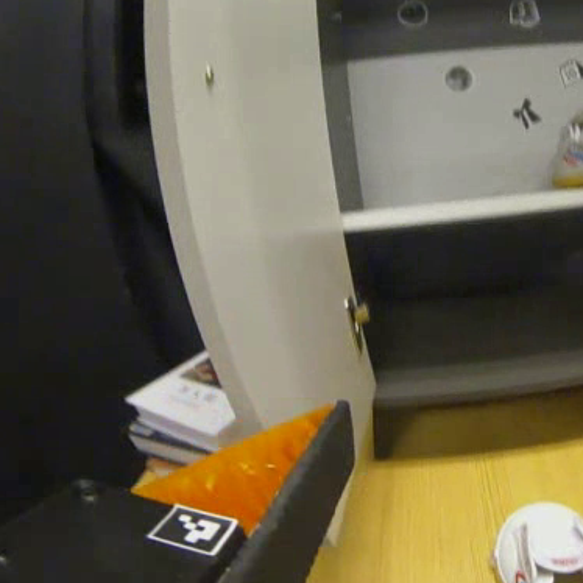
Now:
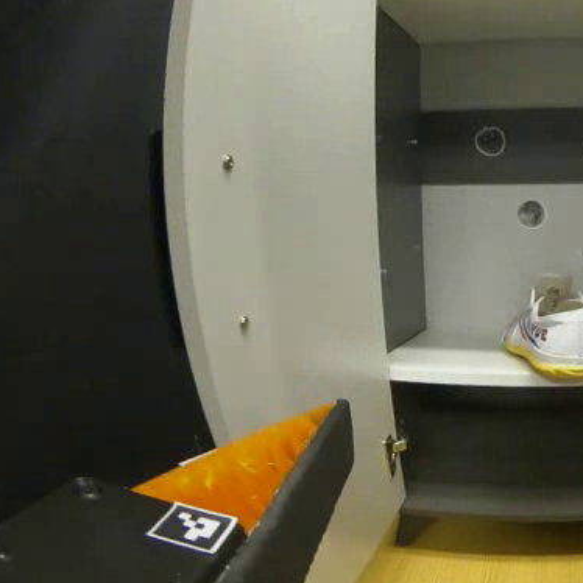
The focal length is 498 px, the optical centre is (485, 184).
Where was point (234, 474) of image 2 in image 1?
on the gripper
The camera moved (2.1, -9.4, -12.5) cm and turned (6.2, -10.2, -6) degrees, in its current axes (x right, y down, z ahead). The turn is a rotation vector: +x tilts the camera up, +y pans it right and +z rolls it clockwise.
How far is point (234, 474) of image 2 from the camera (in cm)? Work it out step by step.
Same point in image 1: it moves with the camera, so can't triangulate
Depth by eye ≈ 9.2 cm
